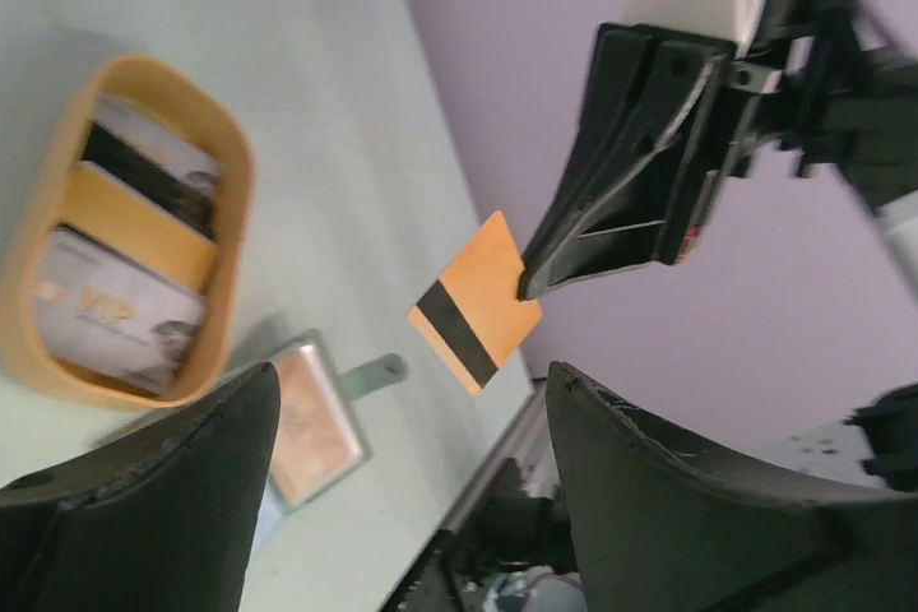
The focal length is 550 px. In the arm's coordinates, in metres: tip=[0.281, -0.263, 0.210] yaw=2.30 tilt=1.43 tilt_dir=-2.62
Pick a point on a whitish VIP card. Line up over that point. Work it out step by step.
Whitish VIP card: pixel (119, 318)
Spot straight below the gripper: (50, 452)
Gap right in the picture ~ 0.003 m
Gap up in the picture ~ 0.064 m
Picture right, in the arm's axes = (cos(yaw), sin(yaw)) = (cos(2.30), sin(2.30)) = (-0.666, 0.746)
Picture up, in the arm's axes = (-sin(yaw), cos(yaw)) = (-0.746, -0.666)
Move = gap right * picture right + gap up * picture up = 0.003 * (-0.666, 0.746) + 0.064 * (-0.746, -0.666) = (-0.050, -0.040) m
Target = tip + move = (0.281, -0.263) + (-0.050, -0.040) = (0.231, -0.303) m
Distance to move = sqrt((-0.050)**2 + (-0.040)**2) = 0.064 m
Already lined up (within 0.02 m)? 0.064 >= 0.02, so no
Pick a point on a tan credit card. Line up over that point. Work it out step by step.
Tan credit card: pixel (472, 319)
Spot straight below the gripper: (50, 452)
Gap right in the picture ~ 0.067 m
Gap up in the picture ~ 0.045 m
Picture right, in the arm's axes = (cos(yaw), sin(yaw)) = (cos(2.30), sin(2.30)) = (-0.666, 0.746)
Picture up, in the arm's axes = (-sin(yaw), cos(yaw)) = (-0.746, -0.666)
Move = gap right * picture right + gap up * picture up = 0.067 * (-0.666, 0.746) + 0.045 * (-0.746, -0.666) = (-0.078, 0.020) m
Target = tip + move = (0.281, -0.263) + (-0.078, 0.020) = (0.203, -0.243) m
Distance to move = sqrt((-0.078)**2 + 0.020**2) = 0.081 m
Already lined up (within 0.02 m)? 0.081 >= 0.02, so no
